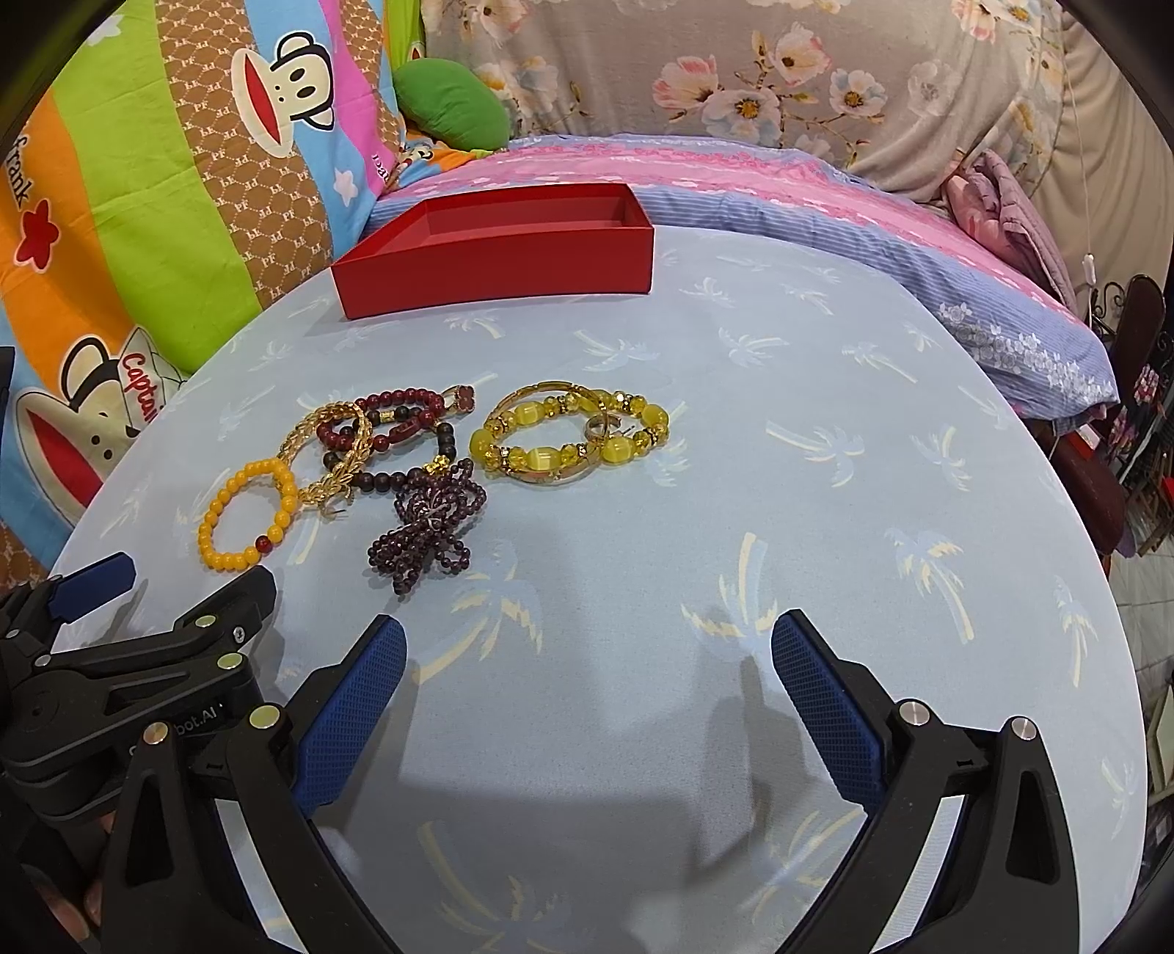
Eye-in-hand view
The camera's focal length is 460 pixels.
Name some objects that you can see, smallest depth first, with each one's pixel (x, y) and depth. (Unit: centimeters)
yellow beaded bracelet: [284, 480], 17.3 cm
gold bracelet: [338, 481], 17.4 cm
black beaded bracelet: [380, 482], 17.9 cm
gold bracelet: [538, 464], 18.1 cm
yellow beaded bracelet: [617, 448], 18.6 cm
red box: [536, 241], 27.2 cm

